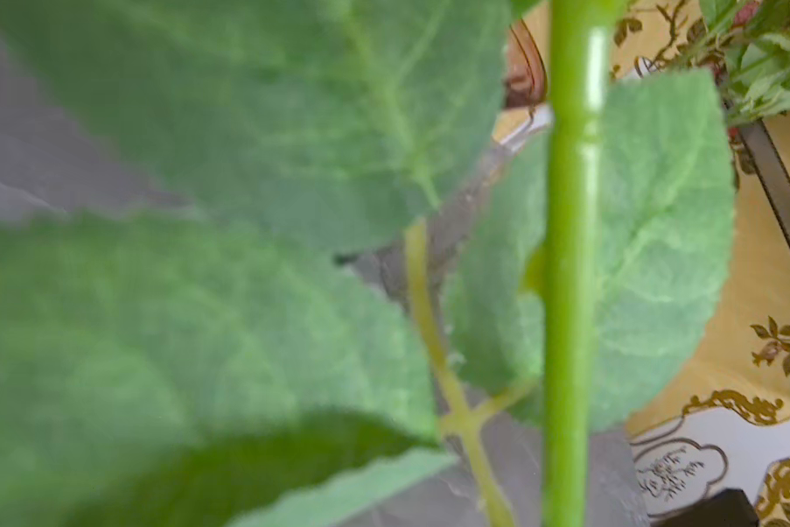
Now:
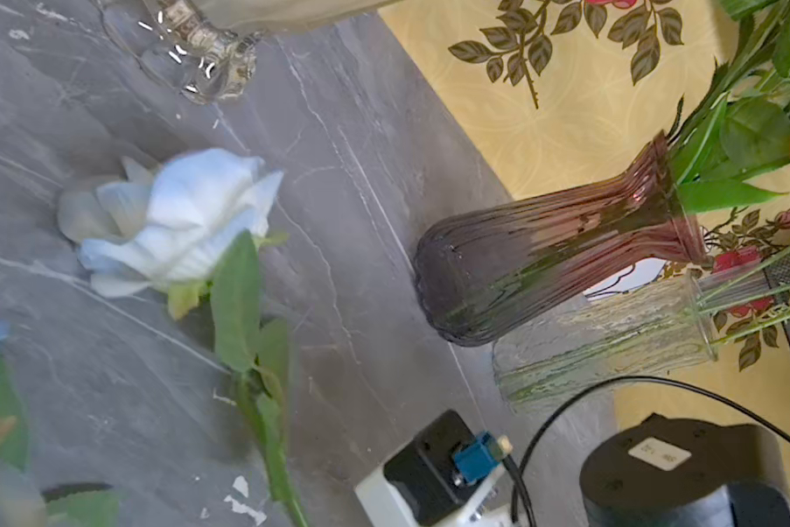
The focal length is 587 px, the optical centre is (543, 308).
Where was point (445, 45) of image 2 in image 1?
out of view
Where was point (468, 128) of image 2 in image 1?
hidden
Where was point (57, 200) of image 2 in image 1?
out of view
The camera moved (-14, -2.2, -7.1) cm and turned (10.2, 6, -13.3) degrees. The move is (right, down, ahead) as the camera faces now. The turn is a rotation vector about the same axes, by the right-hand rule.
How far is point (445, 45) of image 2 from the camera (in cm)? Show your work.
Same point in image 1: out of view, so can't triangulate
Estimated depth ≈ 61.2 cm
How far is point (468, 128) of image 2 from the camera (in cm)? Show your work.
Same point in image 1: hidden, so can't triangulate
Estimated depth ≈ 69.8 cm
